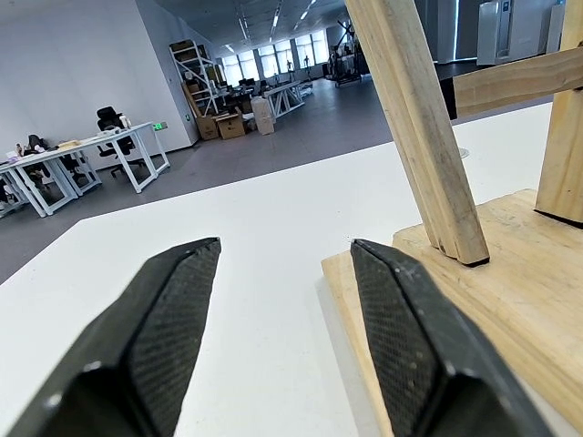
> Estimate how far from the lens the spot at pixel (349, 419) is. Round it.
16 cm
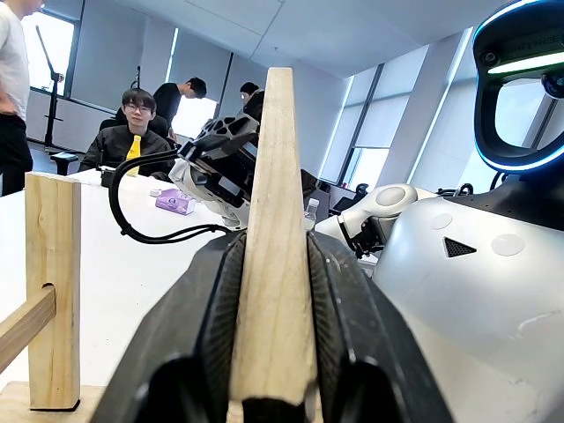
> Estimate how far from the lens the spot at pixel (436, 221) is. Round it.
26 cm
